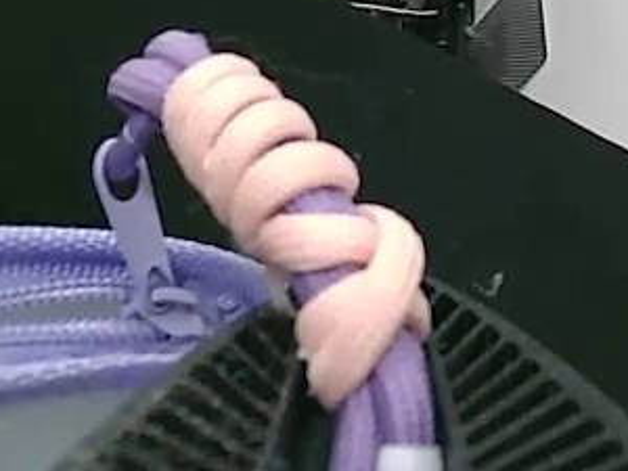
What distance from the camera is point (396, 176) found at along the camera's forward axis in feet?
1.68

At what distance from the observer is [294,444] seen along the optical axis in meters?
0.11

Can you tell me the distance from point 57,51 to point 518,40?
1142 mm

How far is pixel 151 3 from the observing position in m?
0.50

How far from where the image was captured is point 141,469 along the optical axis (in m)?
0.10

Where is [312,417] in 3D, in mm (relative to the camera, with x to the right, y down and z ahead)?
(0, 21, 114)

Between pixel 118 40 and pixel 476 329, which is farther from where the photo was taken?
pixel 118 40

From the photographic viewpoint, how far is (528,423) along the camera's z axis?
100 mm

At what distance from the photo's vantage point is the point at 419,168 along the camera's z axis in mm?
522

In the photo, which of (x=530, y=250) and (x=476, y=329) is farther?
(x=530, y=250)

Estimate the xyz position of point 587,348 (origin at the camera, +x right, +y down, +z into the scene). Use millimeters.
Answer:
(146, 61, 506)

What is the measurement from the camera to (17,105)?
1.427ft

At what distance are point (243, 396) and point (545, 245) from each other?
0.45 metres

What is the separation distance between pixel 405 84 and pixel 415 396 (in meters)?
0.46

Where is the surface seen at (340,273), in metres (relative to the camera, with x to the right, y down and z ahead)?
(0.003, 0.005, 0.116)

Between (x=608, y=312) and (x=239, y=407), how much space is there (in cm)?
45.6

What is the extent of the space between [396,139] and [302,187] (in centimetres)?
41.6

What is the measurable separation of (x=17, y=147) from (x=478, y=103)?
0.28 m

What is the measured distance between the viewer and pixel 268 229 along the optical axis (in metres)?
0.12

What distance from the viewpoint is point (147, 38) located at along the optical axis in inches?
19.25
